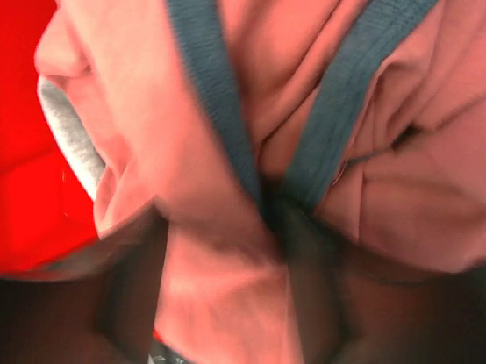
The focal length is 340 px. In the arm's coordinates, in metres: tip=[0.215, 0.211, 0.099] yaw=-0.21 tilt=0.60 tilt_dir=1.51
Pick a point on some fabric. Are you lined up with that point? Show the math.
Fabric: at (426, 197)
Where the gripper would land, going straight down: (223, 202)
Gap right in the image ~ 0.068 m
Gap up in the image ~ 0.019 m
Image right, in the arm's axes = (cos(yaw), sin(yaw)) = (cos(-0.21), sin(-0.21)) = (0.978, -0.208)
Image up, in the arm's axes = (-sin(yaw), cos(yaw)) = (0.208, 0.978)
Move = gap right * image right + gap up * image up = 0.068 * (0.978, -0.208) + 0.019 * (0.208, 0.978) = (0.070, 0.004) m
Target = tip + move = (0.215, 0.211) + (0.070, 0.004) = (0.285, 0.215) m
Distance to move = sqrt(0.070**2 + 0.004**2) = 0.070 m
Lined up (within 0.02 m)? 0.070 >= 0.02, so no
